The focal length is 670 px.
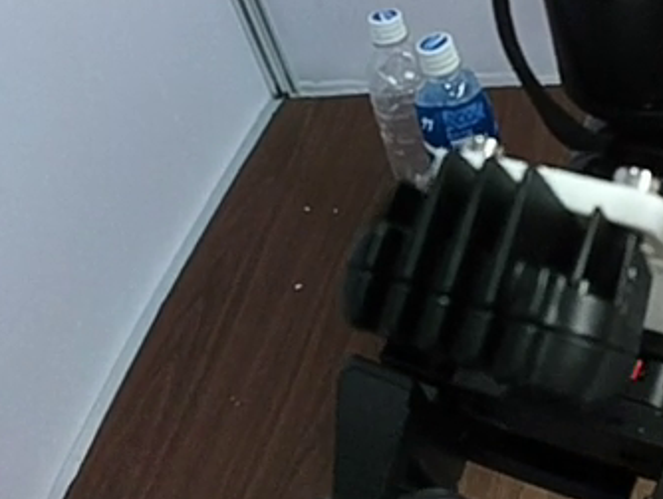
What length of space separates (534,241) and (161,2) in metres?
0.771

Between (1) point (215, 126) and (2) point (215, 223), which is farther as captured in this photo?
(1) point (215, 126)

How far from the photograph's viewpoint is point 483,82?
820mm

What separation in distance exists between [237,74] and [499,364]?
878mm

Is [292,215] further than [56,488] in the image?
Yes

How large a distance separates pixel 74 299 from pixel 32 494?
0.202 metres

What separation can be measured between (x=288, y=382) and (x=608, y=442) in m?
0.493

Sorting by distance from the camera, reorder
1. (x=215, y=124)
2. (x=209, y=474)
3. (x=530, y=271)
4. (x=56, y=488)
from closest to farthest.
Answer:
(x=530, y=271)
(x=209, y=474)
(x=56, y=488)
(x=215, y=124)

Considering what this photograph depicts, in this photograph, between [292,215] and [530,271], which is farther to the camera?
[292,215]

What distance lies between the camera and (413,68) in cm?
58.1

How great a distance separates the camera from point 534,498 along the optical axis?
1.486ft

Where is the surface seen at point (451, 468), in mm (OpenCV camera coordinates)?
(32, 62, 181)

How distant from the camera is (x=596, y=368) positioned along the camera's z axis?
0.069m

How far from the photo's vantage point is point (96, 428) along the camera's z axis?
25.44 inches

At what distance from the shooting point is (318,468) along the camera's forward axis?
535 millimetres

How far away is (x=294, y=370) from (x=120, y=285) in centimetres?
23.7

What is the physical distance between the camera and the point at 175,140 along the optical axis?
0.794 meters

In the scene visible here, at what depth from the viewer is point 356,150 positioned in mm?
806

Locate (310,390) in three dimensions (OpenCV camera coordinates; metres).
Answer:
(-0.020, 0.126, 0.591)

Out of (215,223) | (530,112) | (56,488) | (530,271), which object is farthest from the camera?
(215,223)

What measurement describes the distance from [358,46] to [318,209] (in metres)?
0.285

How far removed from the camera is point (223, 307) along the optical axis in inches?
27.50

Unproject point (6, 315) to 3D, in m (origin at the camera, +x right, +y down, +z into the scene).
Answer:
(-0.308, 0.066, 0.583)
